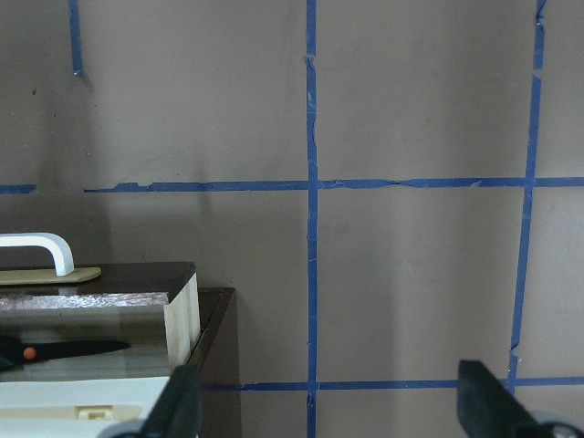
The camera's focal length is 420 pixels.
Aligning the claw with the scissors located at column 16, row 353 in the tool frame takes 244 mm to the left and 76 mm down.
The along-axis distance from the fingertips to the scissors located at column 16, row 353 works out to 185 mm.
